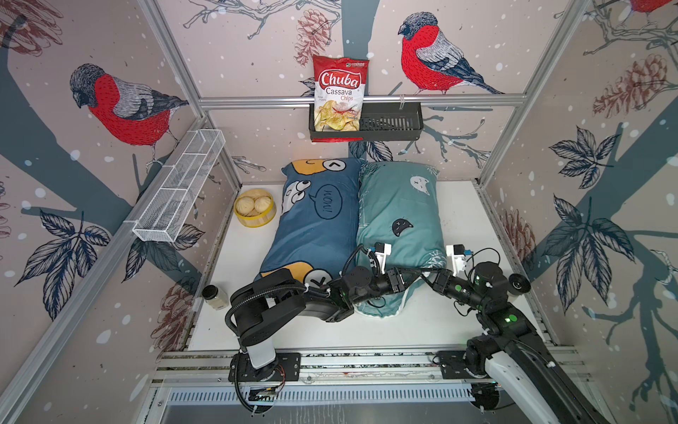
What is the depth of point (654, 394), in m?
0.575
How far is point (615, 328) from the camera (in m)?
0.653
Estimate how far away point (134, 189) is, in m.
0.700
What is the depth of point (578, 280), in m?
0.751
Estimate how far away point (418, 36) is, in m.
0.828
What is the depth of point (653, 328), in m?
0.570
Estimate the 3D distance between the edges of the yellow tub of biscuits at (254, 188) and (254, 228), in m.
0.187
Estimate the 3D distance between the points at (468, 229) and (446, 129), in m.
0.428
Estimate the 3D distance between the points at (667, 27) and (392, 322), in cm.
95.2
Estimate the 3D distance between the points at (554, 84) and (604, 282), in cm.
65.2
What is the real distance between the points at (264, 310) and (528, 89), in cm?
109.2
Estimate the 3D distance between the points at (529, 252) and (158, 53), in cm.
142.8
